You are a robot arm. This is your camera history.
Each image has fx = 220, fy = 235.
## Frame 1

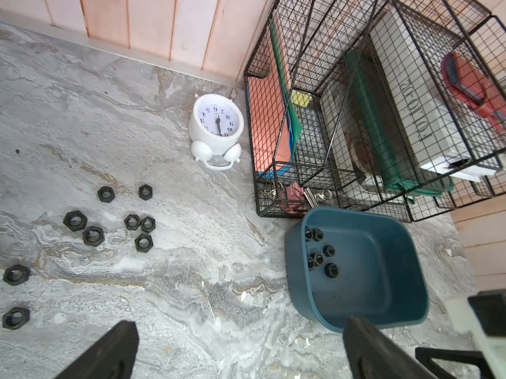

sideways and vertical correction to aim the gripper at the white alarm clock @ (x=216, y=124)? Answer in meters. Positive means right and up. -0.040, 0.030
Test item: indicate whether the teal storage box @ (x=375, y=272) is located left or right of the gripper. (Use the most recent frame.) right
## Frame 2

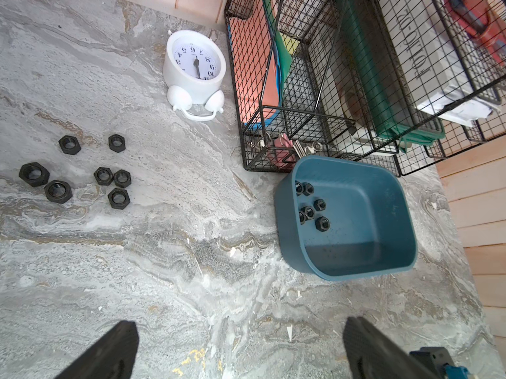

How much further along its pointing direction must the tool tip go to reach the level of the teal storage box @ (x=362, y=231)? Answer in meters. 0.274
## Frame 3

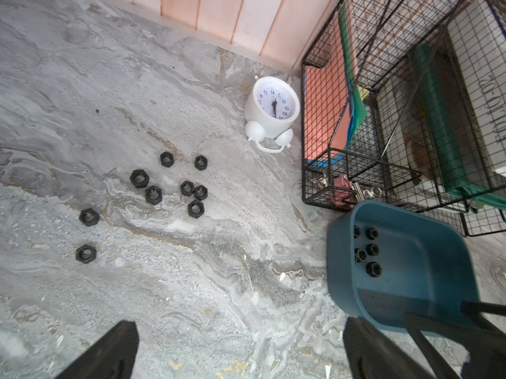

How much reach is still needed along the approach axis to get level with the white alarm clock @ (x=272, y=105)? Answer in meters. 0.333
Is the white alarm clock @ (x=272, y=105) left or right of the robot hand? right
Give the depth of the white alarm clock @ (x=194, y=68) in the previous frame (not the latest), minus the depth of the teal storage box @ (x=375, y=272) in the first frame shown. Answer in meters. -0.094
